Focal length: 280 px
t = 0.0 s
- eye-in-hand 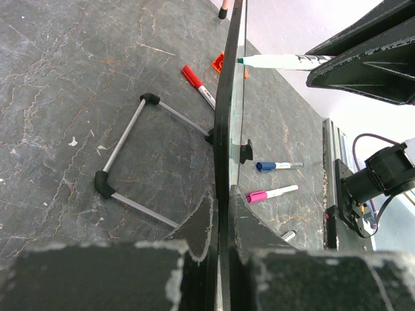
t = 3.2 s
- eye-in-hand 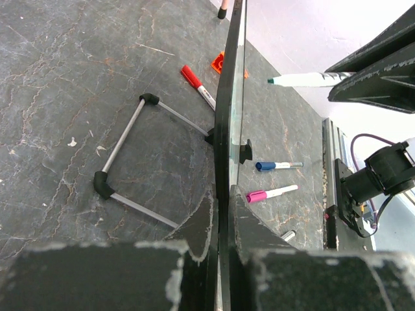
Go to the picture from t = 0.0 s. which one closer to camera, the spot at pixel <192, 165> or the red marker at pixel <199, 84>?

the spot at pixel <192, 165>

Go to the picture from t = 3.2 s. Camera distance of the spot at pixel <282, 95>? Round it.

0.67 meters

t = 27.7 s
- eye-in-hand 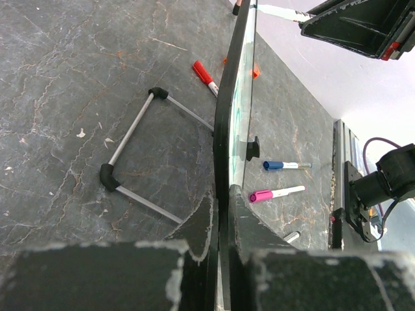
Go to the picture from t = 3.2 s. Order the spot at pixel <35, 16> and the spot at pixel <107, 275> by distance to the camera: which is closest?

the spot at pixel <107, 275>

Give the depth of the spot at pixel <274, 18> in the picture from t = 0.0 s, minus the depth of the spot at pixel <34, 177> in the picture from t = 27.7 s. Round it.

0.48 meters

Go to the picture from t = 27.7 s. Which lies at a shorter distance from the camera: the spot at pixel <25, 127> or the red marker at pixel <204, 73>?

the spot at pixel <25, 127>

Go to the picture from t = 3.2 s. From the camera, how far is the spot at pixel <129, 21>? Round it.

0.43 meters

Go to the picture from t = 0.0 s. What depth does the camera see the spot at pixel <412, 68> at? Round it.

0.18 meters

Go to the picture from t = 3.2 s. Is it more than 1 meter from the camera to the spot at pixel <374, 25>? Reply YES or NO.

NO

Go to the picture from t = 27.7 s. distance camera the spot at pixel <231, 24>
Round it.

0.64 meters

